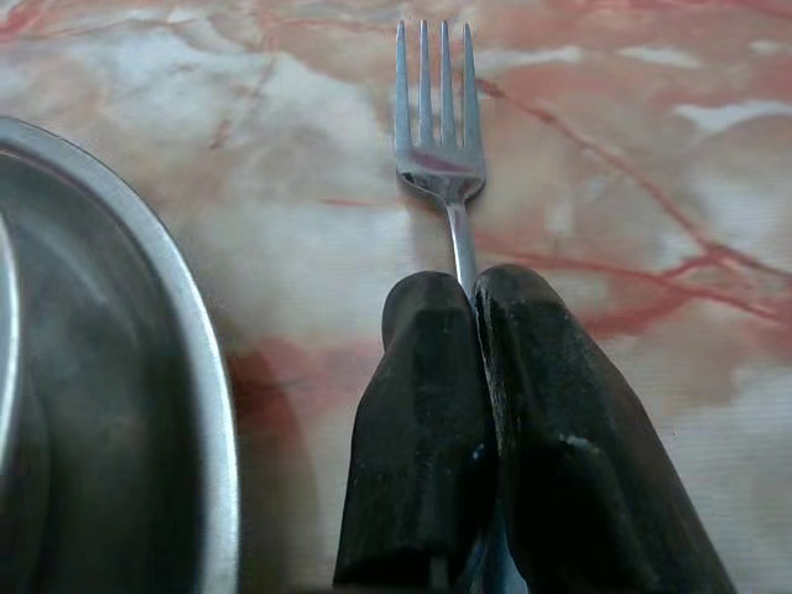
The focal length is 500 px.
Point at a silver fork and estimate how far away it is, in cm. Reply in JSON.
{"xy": [443, 170], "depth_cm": 14.1}
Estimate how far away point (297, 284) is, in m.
0.117
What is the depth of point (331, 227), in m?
0.125
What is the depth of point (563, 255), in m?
0.119
